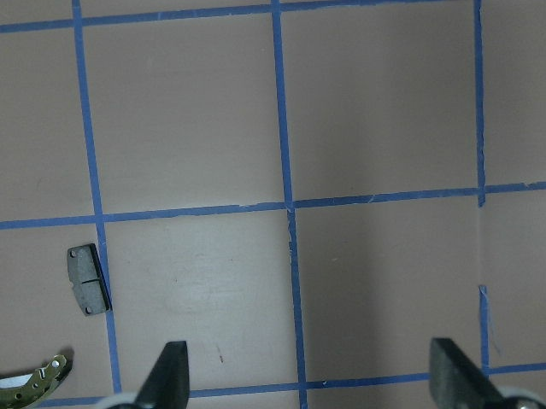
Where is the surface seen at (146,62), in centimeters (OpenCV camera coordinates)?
(-15.3, -17.2, 48.2)

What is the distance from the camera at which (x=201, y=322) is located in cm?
51.0

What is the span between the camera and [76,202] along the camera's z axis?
1.630 ft

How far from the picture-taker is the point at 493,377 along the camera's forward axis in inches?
20.41

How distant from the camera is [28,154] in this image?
0.491m

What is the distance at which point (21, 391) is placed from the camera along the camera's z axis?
0.496 meters

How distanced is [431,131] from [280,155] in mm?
190

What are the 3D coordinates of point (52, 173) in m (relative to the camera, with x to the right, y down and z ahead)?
(-0.274, -0.038, 0.494)

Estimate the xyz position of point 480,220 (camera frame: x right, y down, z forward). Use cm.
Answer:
(26.3, 2.1, 50.1)

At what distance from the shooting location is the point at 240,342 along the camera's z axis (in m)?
0.513

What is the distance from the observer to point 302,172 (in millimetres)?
494

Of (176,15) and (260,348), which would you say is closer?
(176,15)

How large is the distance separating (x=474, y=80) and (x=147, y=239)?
45.2 centimetres

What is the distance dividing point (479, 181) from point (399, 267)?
148 millimetres

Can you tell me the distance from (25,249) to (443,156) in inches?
21.19

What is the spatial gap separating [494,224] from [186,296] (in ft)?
1.320

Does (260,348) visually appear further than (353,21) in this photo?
Yes

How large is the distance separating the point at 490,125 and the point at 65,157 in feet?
1.736

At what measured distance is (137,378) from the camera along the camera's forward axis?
1.694ft

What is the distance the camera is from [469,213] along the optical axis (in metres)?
0.500
